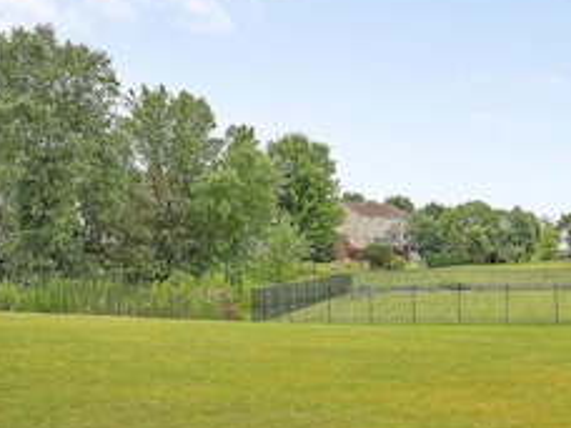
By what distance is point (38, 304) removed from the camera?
27.9 m

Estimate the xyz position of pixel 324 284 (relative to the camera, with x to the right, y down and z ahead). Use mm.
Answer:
(1499, 2659, 31214)

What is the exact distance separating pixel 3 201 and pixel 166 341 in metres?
21.2

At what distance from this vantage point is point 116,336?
1648cm

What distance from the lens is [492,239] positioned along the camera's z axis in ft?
242

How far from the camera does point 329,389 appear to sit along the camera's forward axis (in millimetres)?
10288

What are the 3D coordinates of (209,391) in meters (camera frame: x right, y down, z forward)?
(-0.91, 2.14, 9.97)

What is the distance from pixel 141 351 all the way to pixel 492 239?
6355 cm

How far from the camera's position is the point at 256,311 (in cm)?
2513

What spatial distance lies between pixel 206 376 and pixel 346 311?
1869 centimetres

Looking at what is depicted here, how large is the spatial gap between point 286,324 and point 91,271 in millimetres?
14594

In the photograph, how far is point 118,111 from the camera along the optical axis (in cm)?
3767

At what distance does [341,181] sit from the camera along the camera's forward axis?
63554 millimetres

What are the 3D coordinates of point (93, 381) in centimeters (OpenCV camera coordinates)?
(-240, 212, 1049)

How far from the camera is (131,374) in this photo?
11.2 m

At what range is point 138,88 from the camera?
43710 mm
